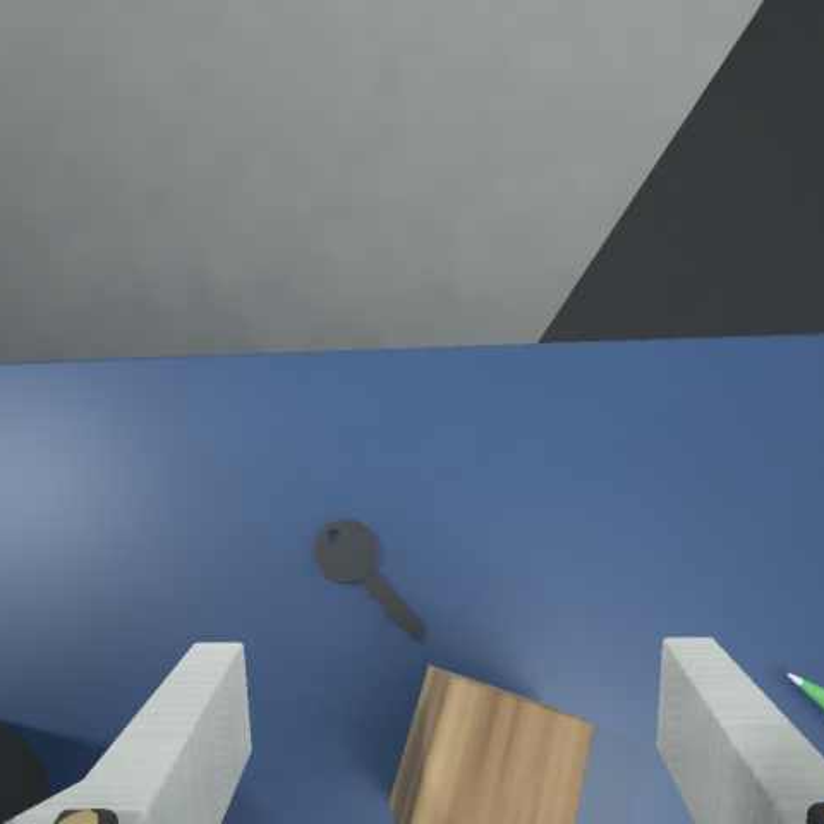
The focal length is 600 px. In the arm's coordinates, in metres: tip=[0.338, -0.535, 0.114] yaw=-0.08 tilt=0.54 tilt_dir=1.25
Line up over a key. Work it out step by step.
Key: pixel (359, 567)
Going straight down, the gripper lands at: (413, 668)
Offset right in the picture ≈ -0.016 m
Offset up in the picture ≈ 0.029 m
Picture right, in the arm's axes = (cos(yaw), sin(yaw)) = (cos(-0.08), sin(-0.08)) = (0.997, -0.080)
Picture up, in the arm's axes = (-sin(yaw), cos(yaw)) = (0.080, 0.997)
Move = offset right × picture right + offset up × picture up = -0.016 × (0.997, -0.080) + 0.029 × (0.080, 0.997) = (-0.014, 0.030) m
Target = tip + move = (0.338, -0.535) + (-0.014, 0.030) = (0.324, -0.505) m
Distance to move = √((-0.014)² + 0.030²) = 0.033 m
Lined up before the move (within 0.02 m)? 0.033 ≥ 0.02, so no
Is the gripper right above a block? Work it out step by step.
Block: pixel (488, 757)
Going straight down, the gripper lands at: (413, 668)
Offset right in the picture ≈ 0.013 m
Offset up in the picture ≈ -0.017 m
Picture right, in the arm's axes = (cos(yaw), sin(yaw)) = (cos(-0.08), sin(-0.08)) = (0.997, -0.080)
Picture up, in the arm's axes = (-sin(yaw), cos(yaw)) = (0.080, 0.997)
Move = offset right × picture right + offset up × picture up = 0.013 × (0.997, -0.080) + (-0.017) × (0.080, 0.997) = (0.012, -0.018) m
Target = tip + move = (0.338, -0.535) + (0.012, -0.018) = (0.350, -0.553) m
Distance to move = √(0.012² + (-0.018)²) = 0.022 m
Lined up (within 0.02 m)? 0.022 ≥ 0.02, so no
